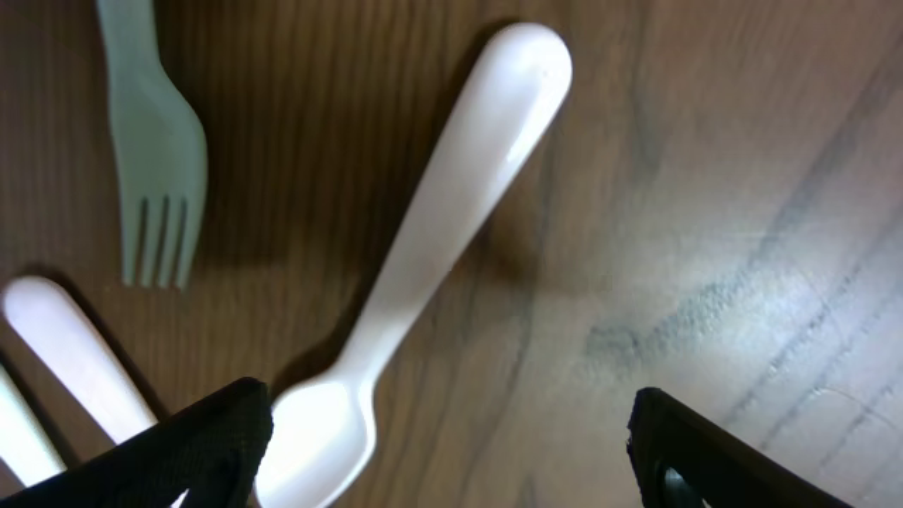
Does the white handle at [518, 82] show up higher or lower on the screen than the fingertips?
The white handle at [518, 82] is higher in the camera image.
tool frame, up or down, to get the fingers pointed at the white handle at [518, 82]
For pointing at the white handle at [518, 82], the required vertical shift in the end effector's frame is up.
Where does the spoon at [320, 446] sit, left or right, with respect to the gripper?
Easy: left.
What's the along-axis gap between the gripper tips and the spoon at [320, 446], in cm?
Approximately 3.5 cm.
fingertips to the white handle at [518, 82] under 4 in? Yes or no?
Yes.
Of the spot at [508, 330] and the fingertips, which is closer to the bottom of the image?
The fingertips are closer to the bottom edge than the spot at [508, 330].
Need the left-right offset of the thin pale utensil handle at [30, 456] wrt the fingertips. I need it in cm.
For the thin pale utensil handle at [30, 456]: 14.2 cm to the left.
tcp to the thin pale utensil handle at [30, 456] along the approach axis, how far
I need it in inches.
That'd be 1.5 in.
